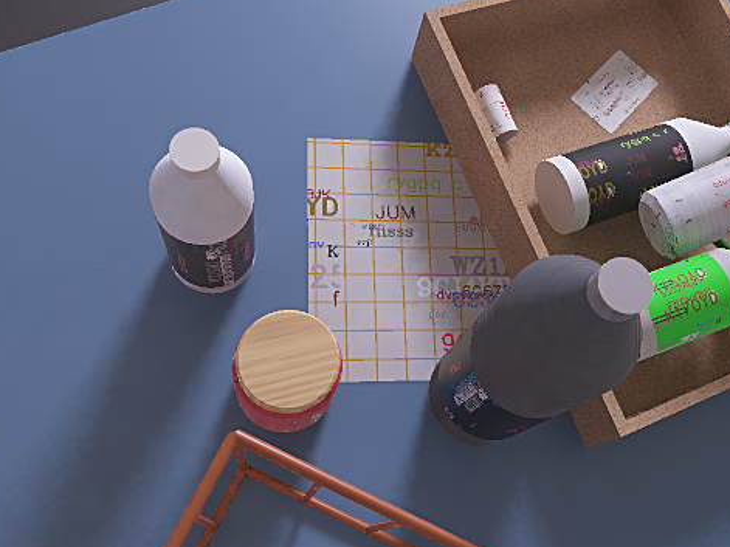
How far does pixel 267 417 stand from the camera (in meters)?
0.604

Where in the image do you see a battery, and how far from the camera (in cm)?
(496, 113), 75.3 cm

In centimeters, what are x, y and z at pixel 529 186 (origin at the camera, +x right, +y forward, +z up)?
(15.5, 76.1, 8.2)

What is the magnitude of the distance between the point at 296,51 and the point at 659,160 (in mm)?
350

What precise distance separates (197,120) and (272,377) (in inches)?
10.90

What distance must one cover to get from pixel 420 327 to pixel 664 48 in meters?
0.404

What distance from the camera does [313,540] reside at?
64.9 cm

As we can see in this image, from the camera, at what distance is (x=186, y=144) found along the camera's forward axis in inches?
20.70

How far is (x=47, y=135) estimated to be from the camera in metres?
0.729

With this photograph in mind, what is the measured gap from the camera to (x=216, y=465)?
0.455 meters

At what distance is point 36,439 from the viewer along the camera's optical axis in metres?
0.652

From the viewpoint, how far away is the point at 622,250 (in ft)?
2.466

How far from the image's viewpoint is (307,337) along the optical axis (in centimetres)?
59.9

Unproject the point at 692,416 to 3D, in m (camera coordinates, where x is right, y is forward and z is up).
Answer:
(0.292, 0.712, -0.127)

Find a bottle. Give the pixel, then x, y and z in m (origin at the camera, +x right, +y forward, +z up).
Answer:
(628,169), at (0.231, 0.701, 0.091)
